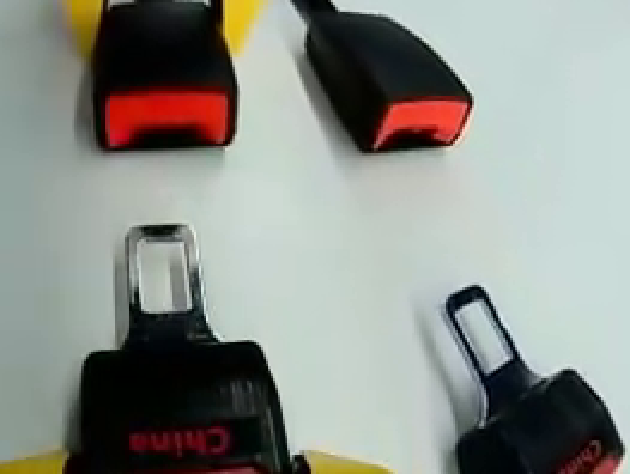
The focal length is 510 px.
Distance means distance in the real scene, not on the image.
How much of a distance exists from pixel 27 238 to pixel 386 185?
13.6cm

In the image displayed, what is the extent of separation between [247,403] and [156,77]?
10.9 cm

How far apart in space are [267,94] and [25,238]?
0.391 feet

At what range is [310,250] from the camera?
175 millimetres

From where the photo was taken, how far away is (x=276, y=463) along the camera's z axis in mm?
109

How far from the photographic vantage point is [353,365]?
0.510 feet

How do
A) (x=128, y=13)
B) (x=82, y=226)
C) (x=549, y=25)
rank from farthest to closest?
1. (x=549, y=25)
2. (x=128, y=13)
3. (x=82, y=226)

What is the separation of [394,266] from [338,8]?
0.171 metres

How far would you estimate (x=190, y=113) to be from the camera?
166 mm

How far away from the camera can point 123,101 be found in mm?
154

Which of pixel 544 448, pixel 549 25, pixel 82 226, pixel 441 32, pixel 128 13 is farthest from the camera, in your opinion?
pixel 549 25

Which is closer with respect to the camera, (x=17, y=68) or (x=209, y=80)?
(x=209, y=80)

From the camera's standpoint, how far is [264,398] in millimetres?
118

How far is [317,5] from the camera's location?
0.852ft

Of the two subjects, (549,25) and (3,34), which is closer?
(3,34)

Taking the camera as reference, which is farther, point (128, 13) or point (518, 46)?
point (518, 46)

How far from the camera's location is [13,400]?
0.116 metres

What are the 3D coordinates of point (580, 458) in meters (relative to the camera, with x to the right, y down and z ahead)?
(0.086, 0.063, 0.129)

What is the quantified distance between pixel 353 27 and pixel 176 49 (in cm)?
8.4

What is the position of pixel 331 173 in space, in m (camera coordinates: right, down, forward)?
(0.007, -0.025, 0.198)

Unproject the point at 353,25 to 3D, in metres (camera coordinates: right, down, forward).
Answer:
(0.022, -0.094, 0.217)

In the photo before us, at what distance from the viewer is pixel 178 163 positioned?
17.9 cm

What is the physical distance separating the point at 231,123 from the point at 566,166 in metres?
0.191
